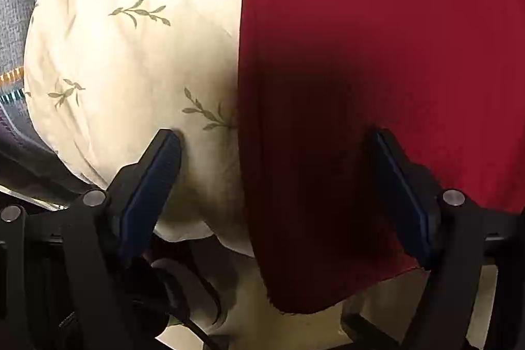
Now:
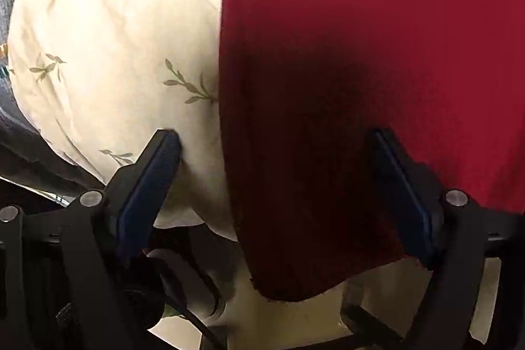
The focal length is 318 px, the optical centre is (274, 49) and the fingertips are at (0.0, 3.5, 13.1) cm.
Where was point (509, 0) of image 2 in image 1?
[508, 21]
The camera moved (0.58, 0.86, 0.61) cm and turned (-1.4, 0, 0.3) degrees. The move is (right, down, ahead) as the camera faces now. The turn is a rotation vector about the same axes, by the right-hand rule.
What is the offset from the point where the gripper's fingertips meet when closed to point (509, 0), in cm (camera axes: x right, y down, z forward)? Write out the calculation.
In image 1: (508, 21)
Lens distortion: too large to triangulate
Estimated depth ≈ 13.9 cm
Right of the camera ≈ 13.0 cm
Down from the camera ≈ -2.7 cm
From the fingertips = (right, down, depth) - fingertips = (13.0, -2.7, 13.9) - (0.0, 3.5, 13.1) = (13.0, -6.2, 0.8) cm
If I closed now, would that point be between the fingertips? no
